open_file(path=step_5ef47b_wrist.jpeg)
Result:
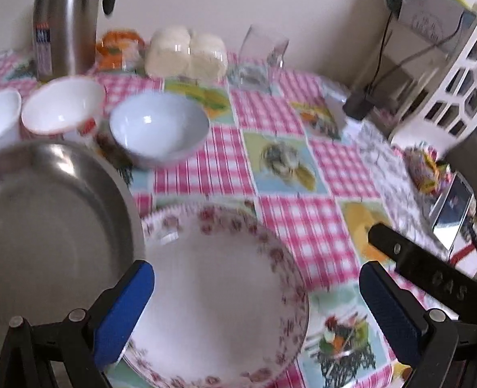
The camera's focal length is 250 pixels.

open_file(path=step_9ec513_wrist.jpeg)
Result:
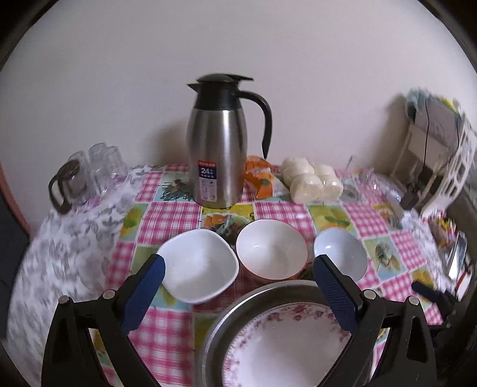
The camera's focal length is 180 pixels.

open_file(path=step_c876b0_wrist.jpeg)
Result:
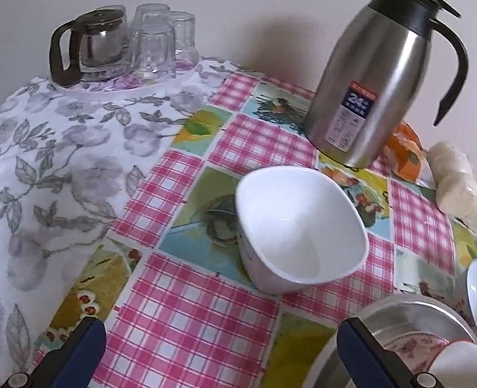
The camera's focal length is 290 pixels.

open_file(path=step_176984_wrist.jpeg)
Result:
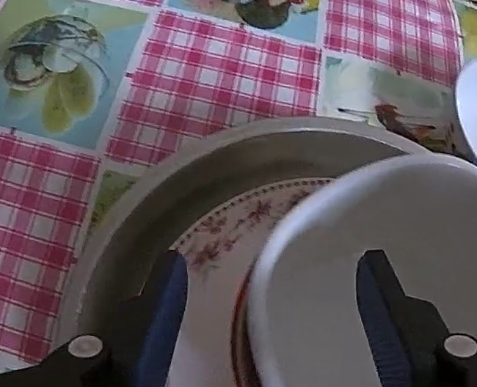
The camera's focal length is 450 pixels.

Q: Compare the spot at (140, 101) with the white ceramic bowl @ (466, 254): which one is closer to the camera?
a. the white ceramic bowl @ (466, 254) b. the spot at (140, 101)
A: a.
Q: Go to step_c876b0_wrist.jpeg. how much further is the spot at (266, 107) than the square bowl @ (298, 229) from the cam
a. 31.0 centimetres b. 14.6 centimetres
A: b.
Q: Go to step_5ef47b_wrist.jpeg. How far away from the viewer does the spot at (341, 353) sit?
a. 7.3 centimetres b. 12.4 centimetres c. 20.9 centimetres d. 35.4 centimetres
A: c.
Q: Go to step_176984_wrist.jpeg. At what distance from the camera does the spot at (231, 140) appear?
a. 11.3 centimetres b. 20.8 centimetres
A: b.
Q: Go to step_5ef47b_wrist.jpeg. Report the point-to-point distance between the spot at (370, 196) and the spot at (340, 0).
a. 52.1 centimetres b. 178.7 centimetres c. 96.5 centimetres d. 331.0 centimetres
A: a.
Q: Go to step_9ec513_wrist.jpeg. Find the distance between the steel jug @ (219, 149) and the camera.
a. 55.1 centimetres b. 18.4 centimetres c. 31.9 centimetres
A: c.
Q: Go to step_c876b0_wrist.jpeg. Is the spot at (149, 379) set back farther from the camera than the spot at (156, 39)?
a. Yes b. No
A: b.
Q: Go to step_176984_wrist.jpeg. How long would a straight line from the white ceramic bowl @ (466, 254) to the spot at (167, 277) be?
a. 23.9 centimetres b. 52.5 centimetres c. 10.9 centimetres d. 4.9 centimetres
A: c.
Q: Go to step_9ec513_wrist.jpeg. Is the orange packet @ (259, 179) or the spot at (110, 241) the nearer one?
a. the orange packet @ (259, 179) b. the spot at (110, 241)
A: b.
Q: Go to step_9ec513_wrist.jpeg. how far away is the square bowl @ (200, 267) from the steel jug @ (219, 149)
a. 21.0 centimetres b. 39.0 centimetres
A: a.
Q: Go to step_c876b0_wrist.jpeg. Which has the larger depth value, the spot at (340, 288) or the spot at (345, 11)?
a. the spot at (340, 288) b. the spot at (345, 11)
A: b.
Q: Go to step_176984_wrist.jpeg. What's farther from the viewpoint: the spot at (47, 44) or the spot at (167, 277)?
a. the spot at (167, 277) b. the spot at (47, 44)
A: b.
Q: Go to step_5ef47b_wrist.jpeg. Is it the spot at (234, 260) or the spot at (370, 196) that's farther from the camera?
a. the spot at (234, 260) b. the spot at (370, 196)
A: b.
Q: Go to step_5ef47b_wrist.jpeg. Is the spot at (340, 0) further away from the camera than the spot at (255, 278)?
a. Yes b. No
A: a.
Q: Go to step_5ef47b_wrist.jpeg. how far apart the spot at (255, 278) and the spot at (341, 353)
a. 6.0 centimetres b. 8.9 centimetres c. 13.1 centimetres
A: c.
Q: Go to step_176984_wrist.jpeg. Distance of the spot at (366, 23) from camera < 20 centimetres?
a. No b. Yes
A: a.
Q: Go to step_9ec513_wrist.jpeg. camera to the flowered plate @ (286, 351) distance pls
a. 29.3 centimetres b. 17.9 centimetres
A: b.
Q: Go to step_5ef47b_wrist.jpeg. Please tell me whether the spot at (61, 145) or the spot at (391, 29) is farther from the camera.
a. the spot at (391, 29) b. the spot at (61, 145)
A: a.
